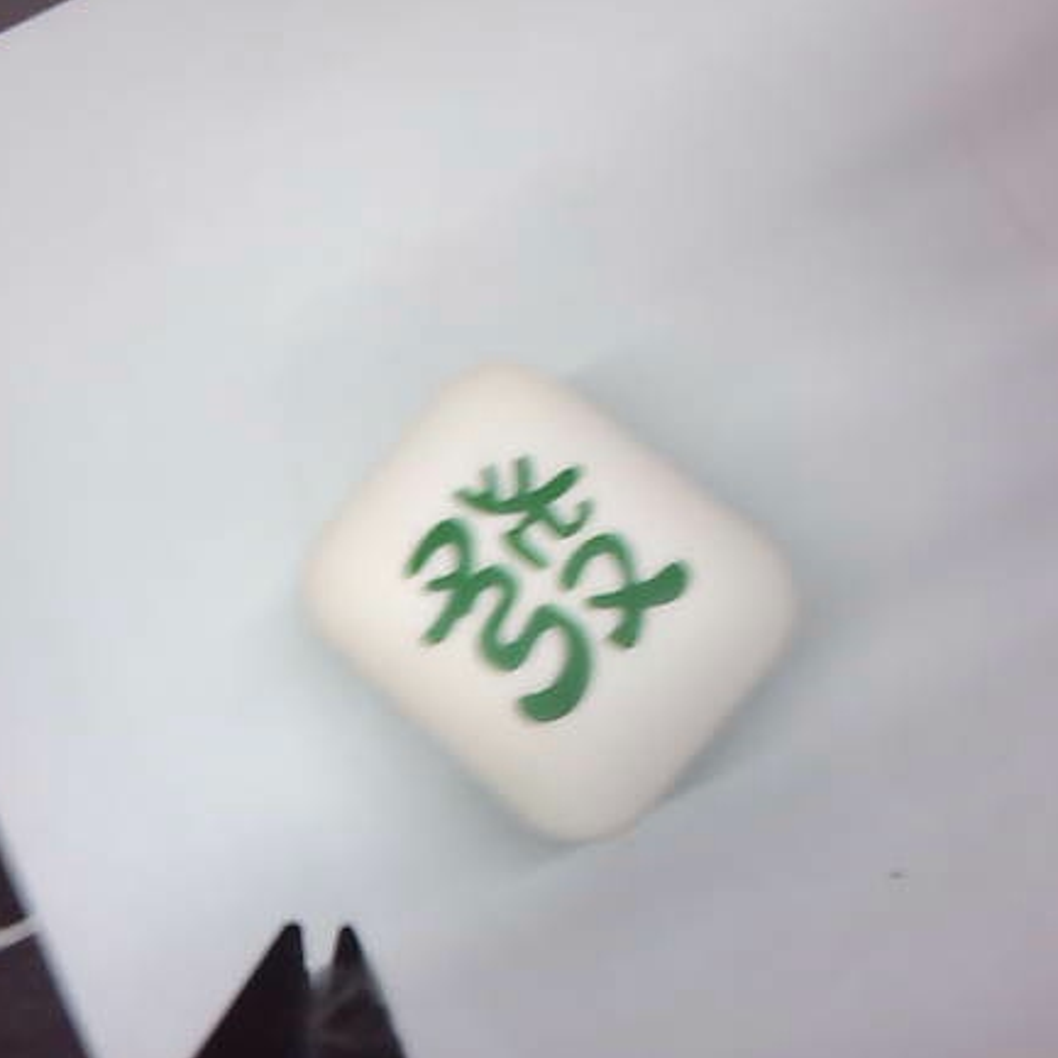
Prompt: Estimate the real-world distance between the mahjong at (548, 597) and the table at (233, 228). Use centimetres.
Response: 17.2

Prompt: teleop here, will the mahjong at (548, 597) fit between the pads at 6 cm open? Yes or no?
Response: no

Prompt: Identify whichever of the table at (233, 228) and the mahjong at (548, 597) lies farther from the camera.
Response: table

